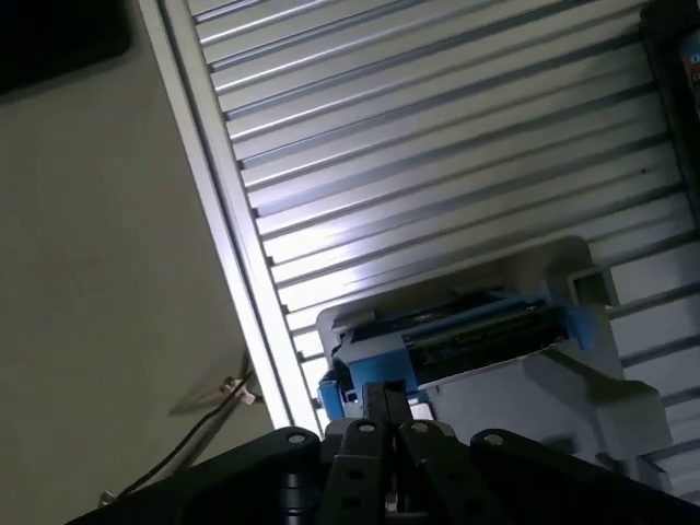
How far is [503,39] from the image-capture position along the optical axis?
1.151 feet

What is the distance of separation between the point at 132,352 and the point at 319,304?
3.704ft

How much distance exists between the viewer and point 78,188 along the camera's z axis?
1276mm

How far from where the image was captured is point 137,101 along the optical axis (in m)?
1.230

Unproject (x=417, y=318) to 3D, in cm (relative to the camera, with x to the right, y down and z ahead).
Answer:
(4.9, 3.7, 31.6)

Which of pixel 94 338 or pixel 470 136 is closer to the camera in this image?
pixel 470 136

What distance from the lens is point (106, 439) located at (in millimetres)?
1290

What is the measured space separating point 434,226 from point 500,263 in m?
0.061

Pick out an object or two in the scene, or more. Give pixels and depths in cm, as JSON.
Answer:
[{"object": "disk", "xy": [470, 334], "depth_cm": 20.1}]

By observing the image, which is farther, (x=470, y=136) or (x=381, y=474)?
(x=470, y=136)

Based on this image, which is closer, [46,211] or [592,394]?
[592,394]

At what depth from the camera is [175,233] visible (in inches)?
49.56

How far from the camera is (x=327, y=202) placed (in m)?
0.366

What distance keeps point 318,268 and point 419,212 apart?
0.096m

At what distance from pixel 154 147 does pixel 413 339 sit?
4.089 ft

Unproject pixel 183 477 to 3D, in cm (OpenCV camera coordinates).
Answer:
(-3.5, 4.4, 9.1)

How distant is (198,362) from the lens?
1.271 metres

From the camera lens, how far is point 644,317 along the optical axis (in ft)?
1.132
